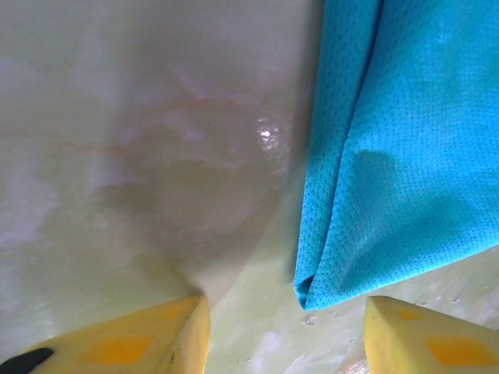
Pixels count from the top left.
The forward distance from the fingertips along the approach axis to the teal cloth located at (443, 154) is 20 mm.
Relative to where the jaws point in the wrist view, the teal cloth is 30 mm up.
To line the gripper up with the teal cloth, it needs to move 42 mm to the right.
